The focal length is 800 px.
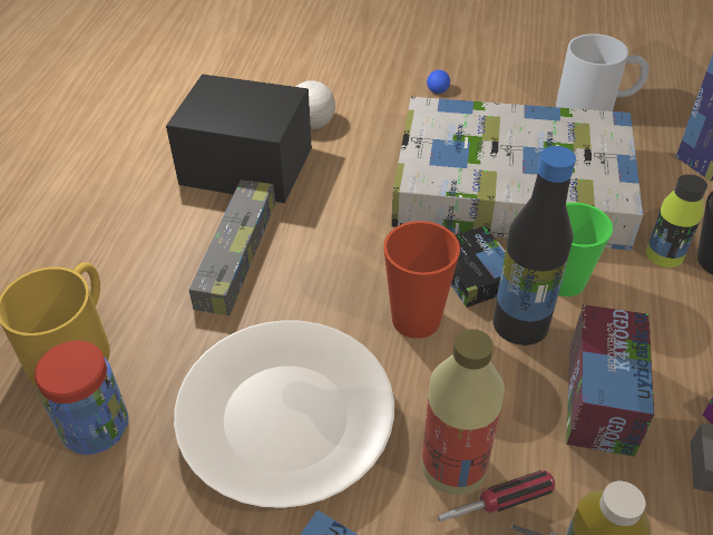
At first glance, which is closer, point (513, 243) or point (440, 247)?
point (513, 243)

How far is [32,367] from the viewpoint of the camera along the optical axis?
79.7cm

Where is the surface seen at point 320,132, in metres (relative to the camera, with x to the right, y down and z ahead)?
(-0.051, -0.190, 1.127)

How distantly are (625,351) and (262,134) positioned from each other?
0.479 m

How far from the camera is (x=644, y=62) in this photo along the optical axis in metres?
1.102

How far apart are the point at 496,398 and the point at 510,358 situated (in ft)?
0.668

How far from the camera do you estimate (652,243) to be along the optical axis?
0.940m

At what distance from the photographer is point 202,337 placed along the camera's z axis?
34.44 inches

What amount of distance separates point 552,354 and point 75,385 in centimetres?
48.2

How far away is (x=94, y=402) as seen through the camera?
2.361 ft

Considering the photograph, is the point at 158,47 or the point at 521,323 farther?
the point at 158,47

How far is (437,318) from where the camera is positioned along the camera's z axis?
2.807 ft

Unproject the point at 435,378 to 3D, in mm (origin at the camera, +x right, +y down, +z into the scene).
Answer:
(65, 92, 670)

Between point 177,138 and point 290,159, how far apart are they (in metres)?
0.143

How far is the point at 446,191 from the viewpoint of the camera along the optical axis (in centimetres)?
95.1

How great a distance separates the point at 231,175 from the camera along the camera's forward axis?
1013 mm

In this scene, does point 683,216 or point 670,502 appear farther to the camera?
point 683,216
